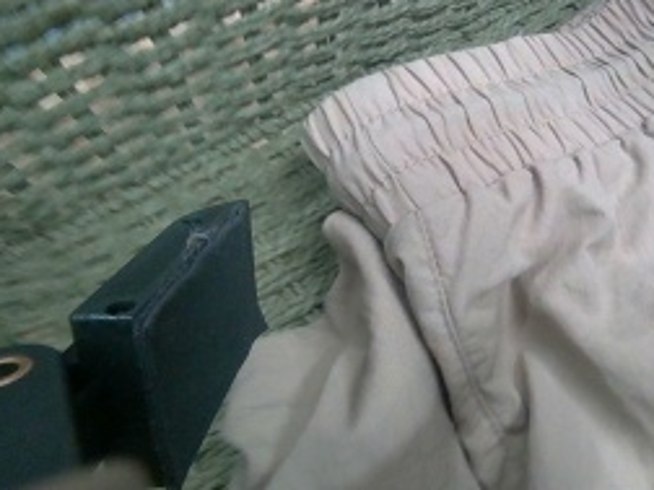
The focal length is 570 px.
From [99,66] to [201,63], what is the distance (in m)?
0.03

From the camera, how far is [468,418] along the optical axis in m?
0.14

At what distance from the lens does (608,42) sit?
0.18 meters

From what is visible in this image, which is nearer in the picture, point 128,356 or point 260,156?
point 128,356

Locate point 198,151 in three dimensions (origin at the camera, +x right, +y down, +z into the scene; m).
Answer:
(-0.046, -0.034, 0.214)

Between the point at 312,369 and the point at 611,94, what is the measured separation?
12.9cm

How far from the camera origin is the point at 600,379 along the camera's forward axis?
0.13 meters

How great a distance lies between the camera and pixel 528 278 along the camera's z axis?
0.14m

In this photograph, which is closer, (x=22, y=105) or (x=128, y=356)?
(x=128, y=356)

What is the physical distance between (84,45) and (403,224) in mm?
98

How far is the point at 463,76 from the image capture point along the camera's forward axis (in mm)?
163

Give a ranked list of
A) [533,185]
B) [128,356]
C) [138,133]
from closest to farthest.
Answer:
[128,356] < [533,185] < [138,133]

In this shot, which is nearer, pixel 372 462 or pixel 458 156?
pixel 372 462

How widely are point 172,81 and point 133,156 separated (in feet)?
0.11

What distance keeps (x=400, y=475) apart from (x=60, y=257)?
0.14 m

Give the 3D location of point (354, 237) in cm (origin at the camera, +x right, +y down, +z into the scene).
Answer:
(0.8, -0.2, 14.7)

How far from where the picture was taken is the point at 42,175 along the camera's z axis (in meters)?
0.19

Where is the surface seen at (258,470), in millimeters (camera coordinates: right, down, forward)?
(-18, 63, 164)

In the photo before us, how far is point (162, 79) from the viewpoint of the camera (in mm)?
178

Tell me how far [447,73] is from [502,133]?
26 mm

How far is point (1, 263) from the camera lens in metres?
0.20

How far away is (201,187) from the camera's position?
0.21m

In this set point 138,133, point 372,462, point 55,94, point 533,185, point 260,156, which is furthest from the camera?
point 260,156
